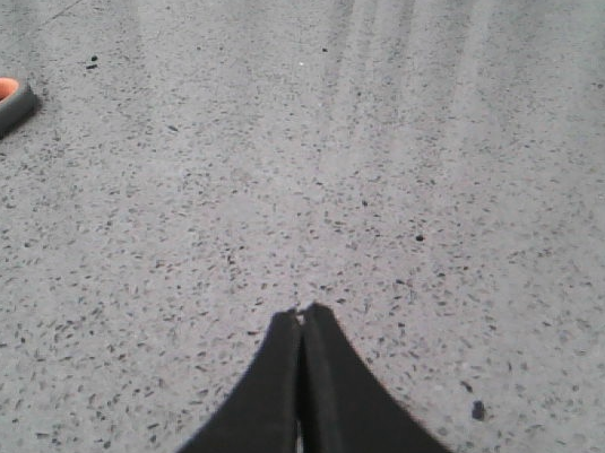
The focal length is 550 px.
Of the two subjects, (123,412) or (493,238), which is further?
(493,238)

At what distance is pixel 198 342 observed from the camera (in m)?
0.167

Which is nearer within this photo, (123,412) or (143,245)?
(123,412)

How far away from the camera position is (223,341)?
0.551 feet

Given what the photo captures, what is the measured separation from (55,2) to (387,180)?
295mm

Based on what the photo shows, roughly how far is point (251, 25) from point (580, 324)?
27.9 cm

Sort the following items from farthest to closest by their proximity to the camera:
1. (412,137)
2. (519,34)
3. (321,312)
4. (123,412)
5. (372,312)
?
1. (519,34)
2. (412,137)
3. (372,312)
4. (123,412)
5. (321,312)

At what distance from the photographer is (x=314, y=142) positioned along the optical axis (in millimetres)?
254

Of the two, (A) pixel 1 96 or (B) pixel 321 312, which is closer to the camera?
(B) pixel 321 312

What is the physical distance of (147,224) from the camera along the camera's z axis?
0.208m

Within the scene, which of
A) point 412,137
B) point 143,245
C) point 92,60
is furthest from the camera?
point 92,60

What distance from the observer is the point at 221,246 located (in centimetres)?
19.9

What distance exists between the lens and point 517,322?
177 millimetres

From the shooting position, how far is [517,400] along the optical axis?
0.156m

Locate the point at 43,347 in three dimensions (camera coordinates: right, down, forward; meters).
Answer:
(-0.075, 0.035, 0.165)

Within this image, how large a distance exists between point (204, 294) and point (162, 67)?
0.179m

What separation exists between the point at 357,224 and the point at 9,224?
0.129 m

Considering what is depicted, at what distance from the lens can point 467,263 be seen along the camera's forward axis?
19.6cm

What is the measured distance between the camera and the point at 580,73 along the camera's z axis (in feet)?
1.045

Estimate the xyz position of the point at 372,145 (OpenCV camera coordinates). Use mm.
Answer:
(32, -38, 254)

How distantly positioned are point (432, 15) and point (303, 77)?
140 mm

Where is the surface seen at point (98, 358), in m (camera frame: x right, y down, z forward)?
(-0.058, 0.038, 0.162)
